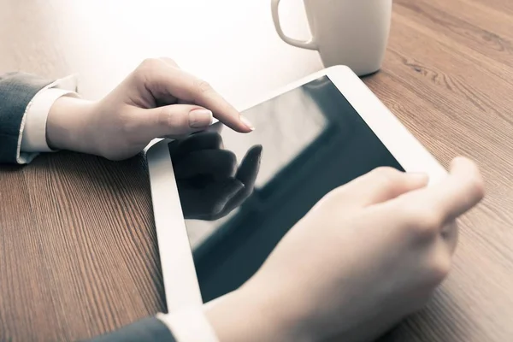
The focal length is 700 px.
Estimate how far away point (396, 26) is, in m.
0.672
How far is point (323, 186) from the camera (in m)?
0.471
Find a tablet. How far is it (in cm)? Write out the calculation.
Position in the image: (280, 182)
Opposite edges: (160, 251), (380, 103)
Size in pixels = √((380 - 160)² + (251 - 103)²) = 265 px
Real size ≈ 18.5 cm
Distance from the camera = focal length · real size / size in pixels = 700 · 18.5 / 265 = 48.9 cm
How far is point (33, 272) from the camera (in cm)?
48.3
